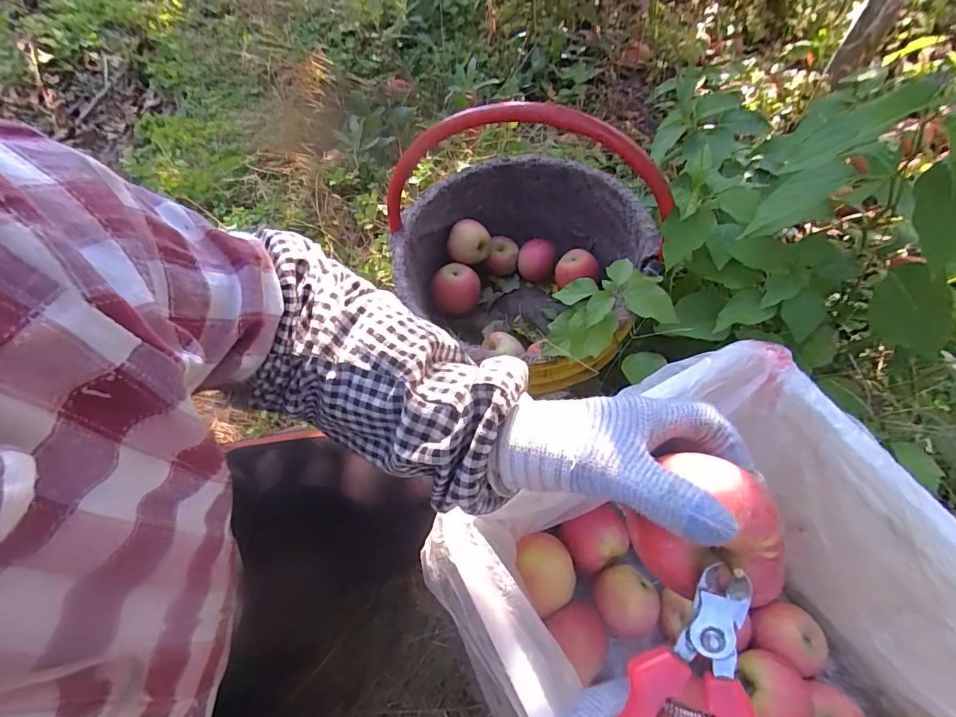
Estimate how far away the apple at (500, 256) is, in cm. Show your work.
Edges: (501, 235), (501, 276)
Physical size ≈ 7.5 cm
Size in the image = 276 − 235 = 41 px
Focal length ≈ 450 px
Depth = focal length × physical size / size in the image = 450 × 7.5 / 41 = 82.3 cm
